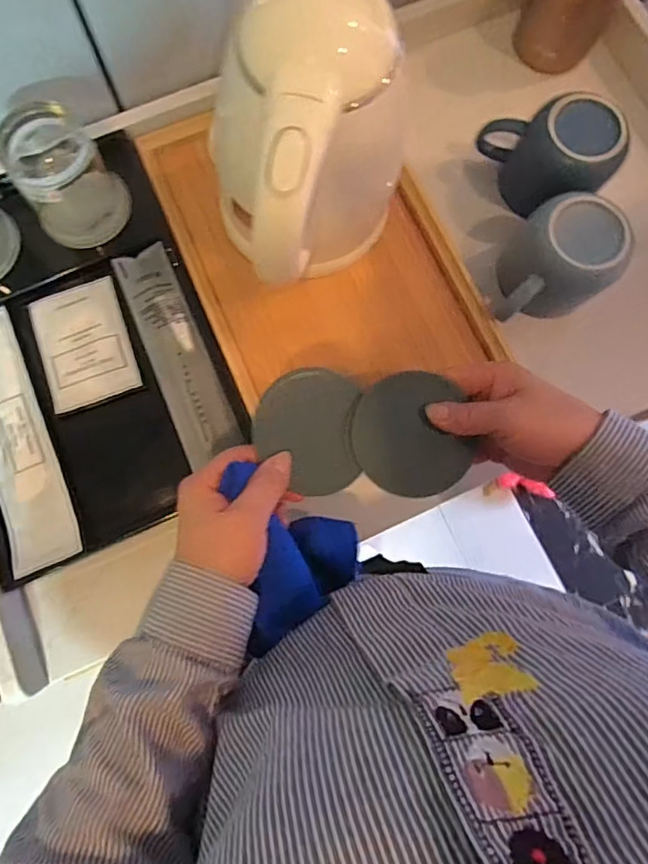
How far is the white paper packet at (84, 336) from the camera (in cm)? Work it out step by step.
Edge pixels: (66, 289), (101, 403)
True span: about 9.9 cm
Span in pixels = sqrt((101 - 66)^2 + (403 - 289)^2) = 119 px
Focal length: about 550 px
Depth = focal length * true span / span in pixels = 550 * 9.9 / 119 = 45.8 cm
